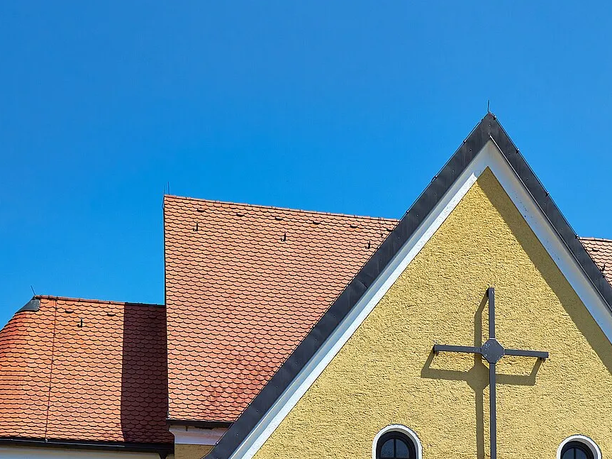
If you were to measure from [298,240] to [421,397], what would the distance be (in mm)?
6487

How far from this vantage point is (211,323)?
74.2 ft

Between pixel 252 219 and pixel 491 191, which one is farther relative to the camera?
pixel 252 219

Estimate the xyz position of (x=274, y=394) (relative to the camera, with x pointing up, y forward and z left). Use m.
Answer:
(-2.63, 18.69, 0.50)

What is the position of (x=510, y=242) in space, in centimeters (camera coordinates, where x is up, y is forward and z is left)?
(-23, 1999, -354)

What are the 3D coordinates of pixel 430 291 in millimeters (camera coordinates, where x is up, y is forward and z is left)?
(-1042, 19628, -2105)

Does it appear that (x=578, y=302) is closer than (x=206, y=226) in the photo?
Yes

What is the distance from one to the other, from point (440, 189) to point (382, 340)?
2.79 metres

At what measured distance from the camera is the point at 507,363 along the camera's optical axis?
771 inches

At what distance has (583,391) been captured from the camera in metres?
19.7

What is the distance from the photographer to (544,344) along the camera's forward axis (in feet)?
64.8

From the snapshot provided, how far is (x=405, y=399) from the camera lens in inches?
756

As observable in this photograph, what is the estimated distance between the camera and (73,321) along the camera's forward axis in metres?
24.5

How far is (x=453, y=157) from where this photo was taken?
20.0 meters

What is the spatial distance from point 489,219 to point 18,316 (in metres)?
10.1

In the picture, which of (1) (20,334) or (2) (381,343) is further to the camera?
(1) (20,334)

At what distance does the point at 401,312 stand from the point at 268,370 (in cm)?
350

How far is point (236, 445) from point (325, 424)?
1487mm

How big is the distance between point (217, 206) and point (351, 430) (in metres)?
7.82

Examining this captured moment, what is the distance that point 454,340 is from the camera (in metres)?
19.5

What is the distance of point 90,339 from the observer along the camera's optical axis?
24184mm
